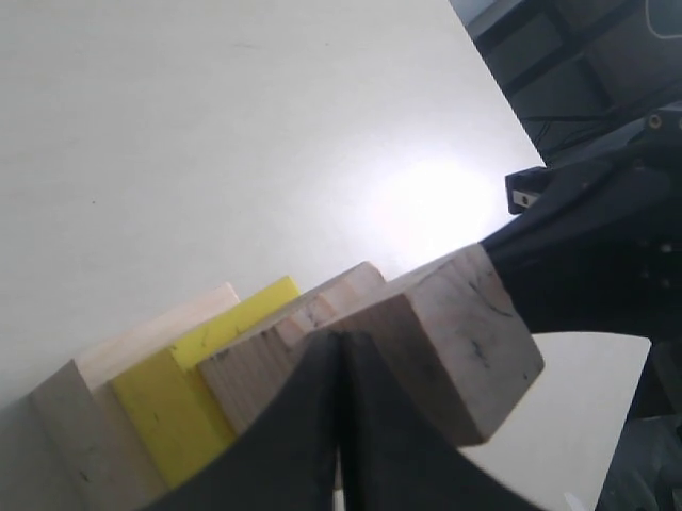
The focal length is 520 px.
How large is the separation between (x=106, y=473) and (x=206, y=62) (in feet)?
1.039

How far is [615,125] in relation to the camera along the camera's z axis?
2.335m

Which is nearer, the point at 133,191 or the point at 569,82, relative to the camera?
the point at 133,191

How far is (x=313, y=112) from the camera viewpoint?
1.621 feet

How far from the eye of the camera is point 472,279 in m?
0.130

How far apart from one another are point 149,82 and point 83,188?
10.6 centimetres

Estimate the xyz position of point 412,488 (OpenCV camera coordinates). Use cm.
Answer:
(0.9, 3.0, 6.2)

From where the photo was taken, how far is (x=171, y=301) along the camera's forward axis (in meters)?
0.327

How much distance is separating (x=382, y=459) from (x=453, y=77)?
0.711m

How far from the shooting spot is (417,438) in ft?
0.248

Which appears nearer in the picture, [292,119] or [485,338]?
[485,338]

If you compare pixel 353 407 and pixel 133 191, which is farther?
pixel 133 191

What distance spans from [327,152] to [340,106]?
67 millimetres

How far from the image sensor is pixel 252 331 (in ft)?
0.535

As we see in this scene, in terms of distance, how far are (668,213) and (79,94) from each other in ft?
1.105

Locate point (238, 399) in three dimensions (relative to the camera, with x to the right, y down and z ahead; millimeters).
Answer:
(-31, 51, 161)

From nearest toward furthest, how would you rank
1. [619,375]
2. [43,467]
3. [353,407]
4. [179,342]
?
[353,407]
[179,342]
[43,467]
[619,375]

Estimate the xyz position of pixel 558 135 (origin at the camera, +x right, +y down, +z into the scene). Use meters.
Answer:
(1.078, -0.472, 2.587)

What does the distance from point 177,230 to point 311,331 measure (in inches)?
9.13

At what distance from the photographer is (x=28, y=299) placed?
27.7 centimetres

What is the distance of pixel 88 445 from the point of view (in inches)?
8.81

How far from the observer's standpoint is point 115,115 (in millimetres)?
354

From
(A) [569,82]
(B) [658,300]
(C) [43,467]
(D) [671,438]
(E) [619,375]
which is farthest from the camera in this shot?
(A) [569,82]
